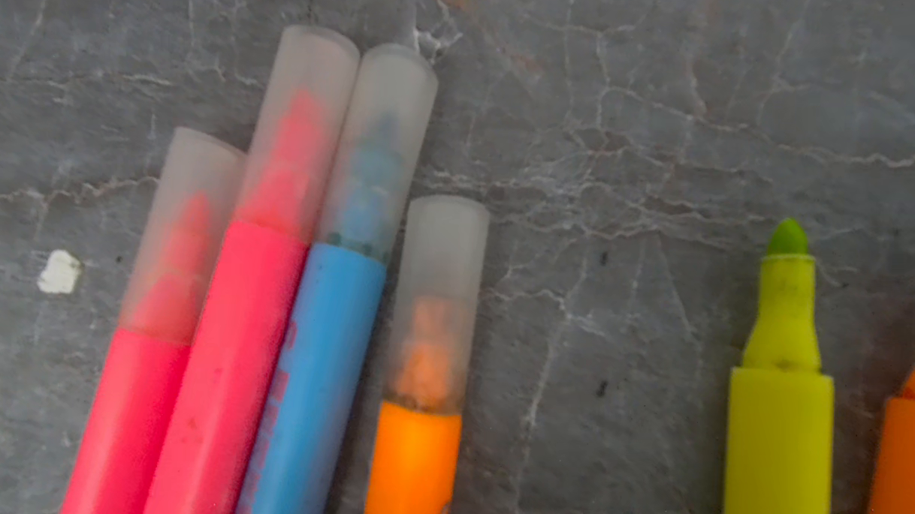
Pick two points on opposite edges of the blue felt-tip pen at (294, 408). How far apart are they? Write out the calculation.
Actual size ≈ 1.4 cm
Edge pixels: (266, 401), (345, 423)
Size in the image = √((345 − 266)² + (423 − 401)²) = 82 px
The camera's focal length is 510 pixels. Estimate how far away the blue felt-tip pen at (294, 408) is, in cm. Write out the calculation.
Depth = focal length × actual size / size in the image = 510 × 1.4 / 82 = 8.7 cm
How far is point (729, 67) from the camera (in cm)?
10.3
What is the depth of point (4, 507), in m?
0.102
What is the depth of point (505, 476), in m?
0.099
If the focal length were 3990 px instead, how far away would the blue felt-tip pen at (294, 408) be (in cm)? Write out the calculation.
Depth = focal length × actual size / size in the image = 3990 × 1.4 / 82 = 68.1 cm
